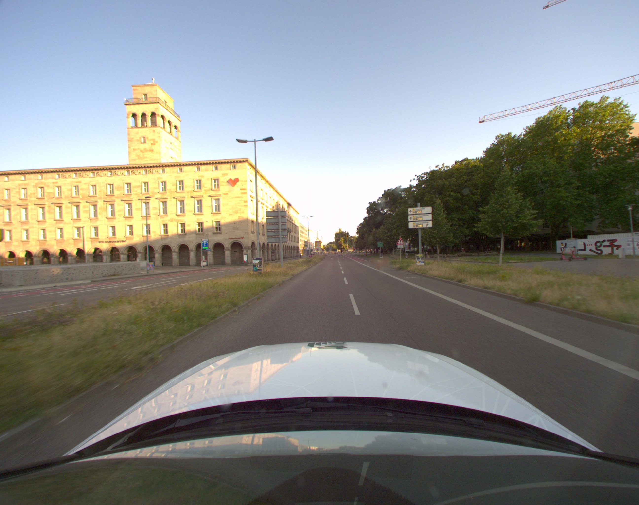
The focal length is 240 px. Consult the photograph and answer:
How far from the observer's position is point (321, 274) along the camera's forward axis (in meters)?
18.0

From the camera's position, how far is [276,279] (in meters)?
11.8

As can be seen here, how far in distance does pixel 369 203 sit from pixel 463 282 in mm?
70083

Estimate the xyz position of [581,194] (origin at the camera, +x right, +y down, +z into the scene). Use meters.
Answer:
(39.14, -8.49, 36.32)

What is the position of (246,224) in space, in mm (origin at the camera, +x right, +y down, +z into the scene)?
(-14911, -5174, 46120)

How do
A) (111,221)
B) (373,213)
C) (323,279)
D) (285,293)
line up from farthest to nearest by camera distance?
(373,213) → (111,221) → (323,279) → (285,293)

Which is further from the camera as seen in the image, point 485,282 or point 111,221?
point 111,221

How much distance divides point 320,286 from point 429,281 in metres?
5.63

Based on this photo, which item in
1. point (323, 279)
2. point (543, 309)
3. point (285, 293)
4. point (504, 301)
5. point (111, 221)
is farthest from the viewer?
point (111, 221)

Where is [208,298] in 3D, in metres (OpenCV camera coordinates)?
(-3.10, 1.27, 6.44)

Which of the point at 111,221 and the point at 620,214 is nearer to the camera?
the point at 620,214

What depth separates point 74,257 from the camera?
48003 mm

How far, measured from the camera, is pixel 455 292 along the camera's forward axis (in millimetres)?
8927

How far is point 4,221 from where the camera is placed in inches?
1897

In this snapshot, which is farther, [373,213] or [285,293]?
[373,213]

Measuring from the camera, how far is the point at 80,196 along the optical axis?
47560 millimetres

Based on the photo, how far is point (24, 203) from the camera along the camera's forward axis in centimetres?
4811

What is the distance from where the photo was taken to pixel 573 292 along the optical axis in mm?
6555

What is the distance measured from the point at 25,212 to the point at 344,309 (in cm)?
7459

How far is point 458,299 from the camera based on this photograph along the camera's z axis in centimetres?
770

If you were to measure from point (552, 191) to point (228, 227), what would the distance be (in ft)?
181

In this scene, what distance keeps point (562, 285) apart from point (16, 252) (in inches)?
3165

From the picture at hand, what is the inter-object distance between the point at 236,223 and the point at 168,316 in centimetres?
4423
